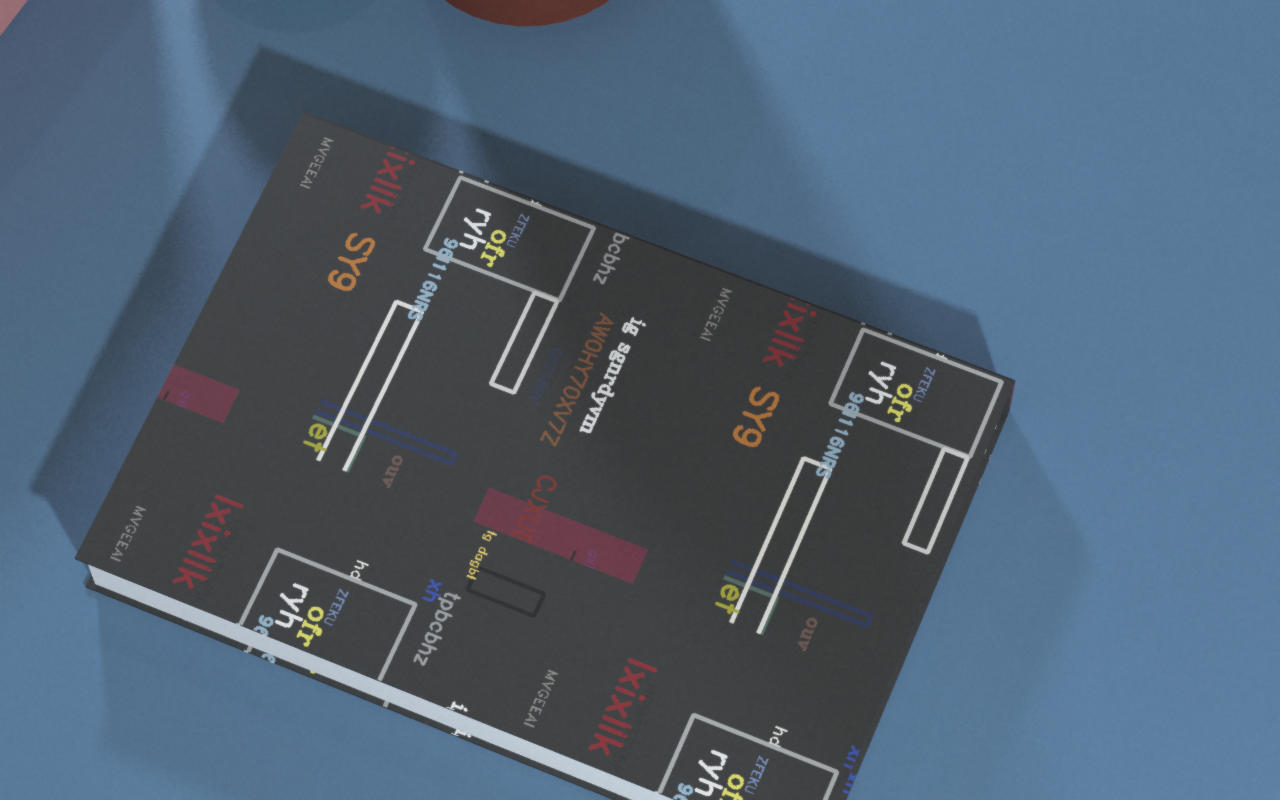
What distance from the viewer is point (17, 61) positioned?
1.036 meters

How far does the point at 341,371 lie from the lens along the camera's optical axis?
38.49 inches

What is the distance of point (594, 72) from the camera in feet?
3.389

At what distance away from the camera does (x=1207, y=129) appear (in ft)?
3.363

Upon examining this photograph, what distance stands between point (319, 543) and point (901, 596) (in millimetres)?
141

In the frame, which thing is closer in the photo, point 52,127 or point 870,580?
point 870,580

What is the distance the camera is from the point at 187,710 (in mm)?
964

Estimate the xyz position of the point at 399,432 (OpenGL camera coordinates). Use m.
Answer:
(-0.059, -0.008, -0.971)

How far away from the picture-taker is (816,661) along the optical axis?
0.946 meters

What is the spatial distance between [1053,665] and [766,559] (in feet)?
0.248

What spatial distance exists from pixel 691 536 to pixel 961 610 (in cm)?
7.0

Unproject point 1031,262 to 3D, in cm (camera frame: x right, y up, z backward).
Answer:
(10.0, 3.5, -101.0)

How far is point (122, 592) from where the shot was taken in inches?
38.31

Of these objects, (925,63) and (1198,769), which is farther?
(925,63)

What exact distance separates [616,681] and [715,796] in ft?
0.121

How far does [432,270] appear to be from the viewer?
98.8 centimetres
